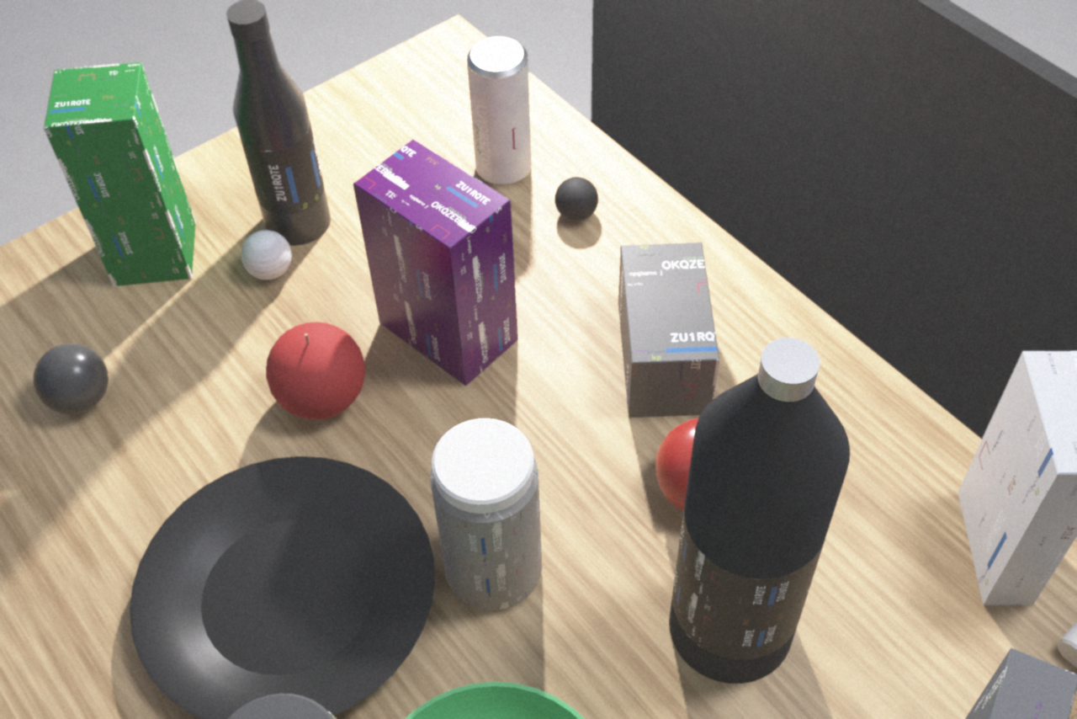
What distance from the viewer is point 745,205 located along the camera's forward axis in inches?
56.64

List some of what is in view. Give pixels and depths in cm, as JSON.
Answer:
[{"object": "jar", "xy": [488, 513], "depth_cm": 80.3}, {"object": "plate", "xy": [282, 588], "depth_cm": 92.2}]

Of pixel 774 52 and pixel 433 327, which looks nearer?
pixel 433 327

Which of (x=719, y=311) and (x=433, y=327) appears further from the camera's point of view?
(x=719, y=311)

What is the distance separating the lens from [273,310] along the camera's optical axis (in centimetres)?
108.8

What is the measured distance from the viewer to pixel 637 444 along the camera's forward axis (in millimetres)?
996

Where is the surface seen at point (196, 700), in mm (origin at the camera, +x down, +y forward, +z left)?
(231, 857, 232)

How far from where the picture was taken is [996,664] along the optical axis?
0.878 m

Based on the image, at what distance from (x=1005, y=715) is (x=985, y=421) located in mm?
666

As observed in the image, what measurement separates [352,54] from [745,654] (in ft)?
5.758

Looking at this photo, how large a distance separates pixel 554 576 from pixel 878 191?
0.554 metres

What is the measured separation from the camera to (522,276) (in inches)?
43.50

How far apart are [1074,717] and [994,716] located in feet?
0.594

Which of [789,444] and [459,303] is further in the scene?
[459,303]

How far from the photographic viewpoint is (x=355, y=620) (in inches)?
35.62

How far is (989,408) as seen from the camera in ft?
4.189

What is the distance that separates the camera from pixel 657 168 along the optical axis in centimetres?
154.8

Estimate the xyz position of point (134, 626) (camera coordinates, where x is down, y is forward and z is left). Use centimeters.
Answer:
(18.8, 88.8, 28.4)
